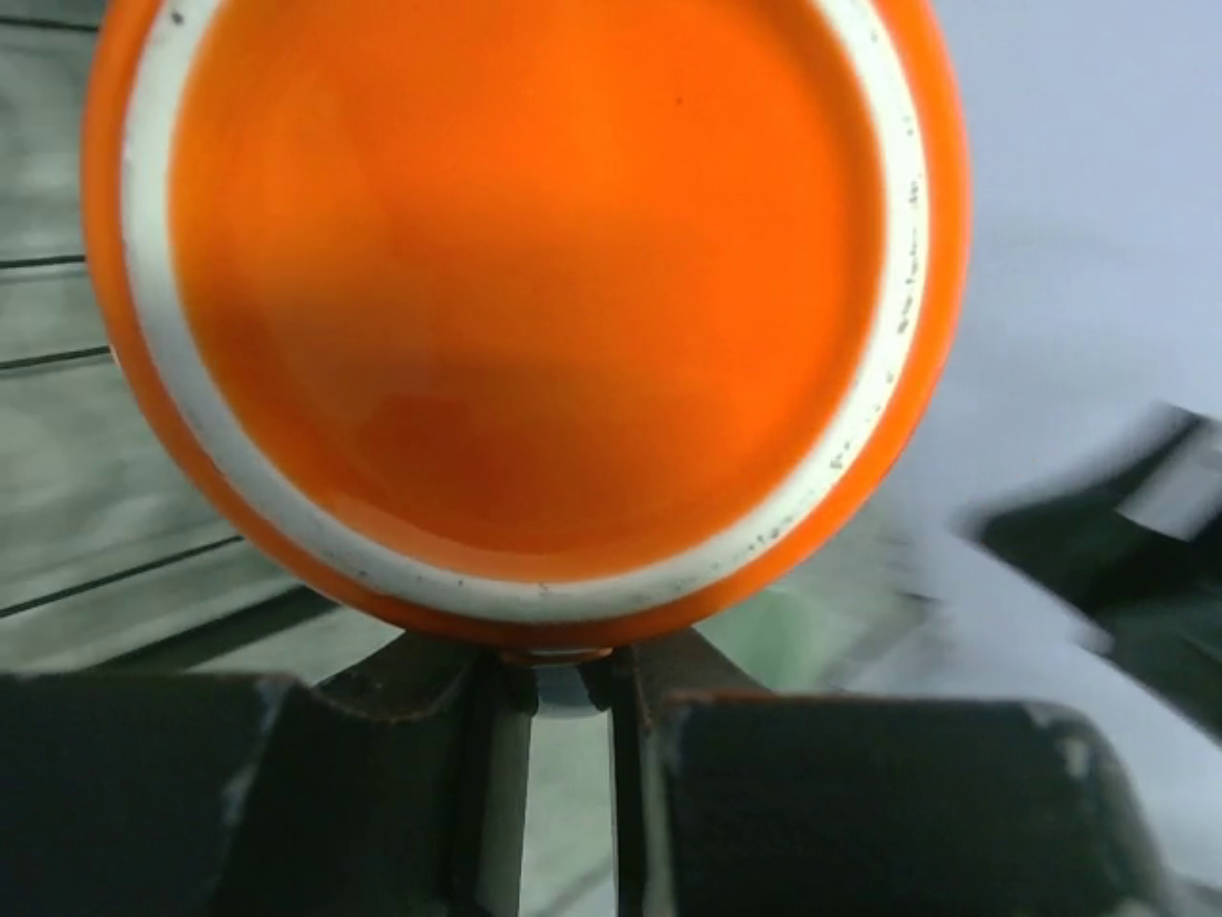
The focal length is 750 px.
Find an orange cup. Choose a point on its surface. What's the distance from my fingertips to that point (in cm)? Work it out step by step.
Where the fingertips would meet: at (578, 552), depth ~ 14.9 cm
Orange cup: at (537, 316), depth ~ 9.2 cm
Ahead = object depth - fingertip depth = 9.2 - 14.9 = -5.7 cm
Right of the fingertips ~ -0.3 cm
Down from the fingertips ~ -3.6 cm
Distance = sqrt(ahead**2 + right**2 + down**2) = sqrt((-5.7)**2 + (-0.3)**2 + (-3.6)**2) = 6.7 cm
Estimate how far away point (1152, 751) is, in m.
0.711
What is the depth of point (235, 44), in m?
0.080
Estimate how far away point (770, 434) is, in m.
0.092
